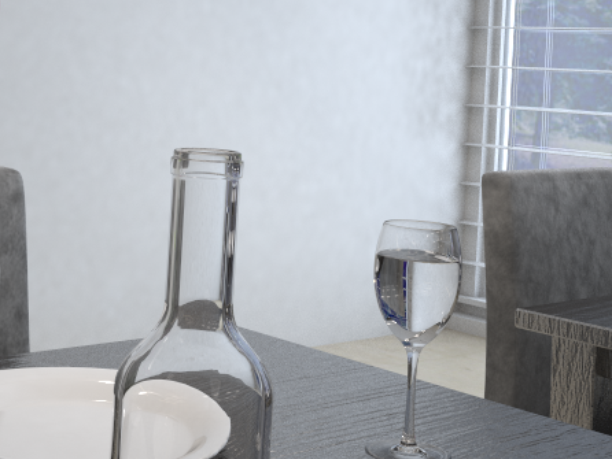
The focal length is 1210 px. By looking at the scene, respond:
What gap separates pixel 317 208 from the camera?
12.9ft

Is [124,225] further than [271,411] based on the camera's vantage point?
Yes

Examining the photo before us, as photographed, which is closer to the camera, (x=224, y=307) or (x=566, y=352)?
(x=224, y=307)

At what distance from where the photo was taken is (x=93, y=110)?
326 centimetres

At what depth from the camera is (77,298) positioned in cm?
331

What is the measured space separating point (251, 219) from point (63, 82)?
2.67 ft

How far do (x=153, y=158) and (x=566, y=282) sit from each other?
2.05 metres

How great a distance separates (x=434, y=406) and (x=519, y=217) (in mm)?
608

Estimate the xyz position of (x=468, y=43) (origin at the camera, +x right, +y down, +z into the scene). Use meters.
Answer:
(0.59, -0.67, 4.38)

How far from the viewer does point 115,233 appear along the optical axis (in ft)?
11.1

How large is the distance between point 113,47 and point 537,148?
172cm

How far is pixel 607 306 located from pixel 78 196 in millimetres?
2132

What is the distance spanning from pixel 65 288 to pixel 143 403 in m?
2.95

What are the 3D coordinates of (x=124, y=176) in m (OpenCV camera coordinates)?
(-0.50, -0.15, 3.36)

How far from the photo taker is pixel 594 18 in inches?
163

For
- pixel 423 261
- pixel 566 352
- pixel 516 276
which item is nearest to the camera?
pixel 423 261

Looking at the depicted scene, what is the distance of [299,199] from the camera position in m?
3.87

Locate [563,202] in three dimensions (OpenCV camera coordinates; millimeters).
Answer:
(315, -36, 1534)

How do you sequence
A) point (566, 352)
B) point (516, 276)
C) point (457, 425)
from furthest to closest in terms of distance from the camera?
point (516, 276)
point (566, 352)
point (457, 425)

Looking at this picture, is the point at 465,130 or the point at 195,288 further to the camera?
the point at 465,130

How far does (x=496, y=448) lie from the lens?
0.80 meters

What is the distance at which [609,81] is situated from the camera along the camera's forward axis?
13.5ft

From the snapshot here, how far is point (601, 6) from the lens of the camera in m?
4.12
